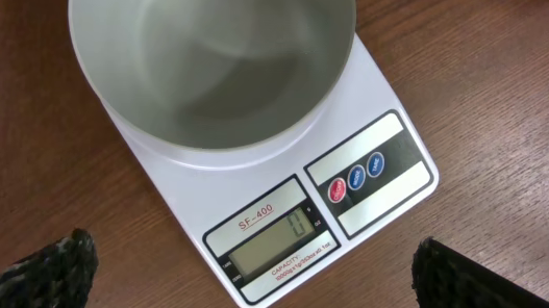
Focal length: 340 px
Break down the path from the hand to the small round white bowl at 219,130 into its three gripper-frame parts. I need it in cm. Leave out the unit. Use signs: + is right and up and forward.
[-1.9, 0.3, 7.6]
how far left-right is the scale at 375,104 relative to the hand
I need it in cm. Leave out the unit. Count right as positive.
7.1
Is the scale at 375,104 beyond where the jaws end up after a 20 cm advance along their pointing direction?
no
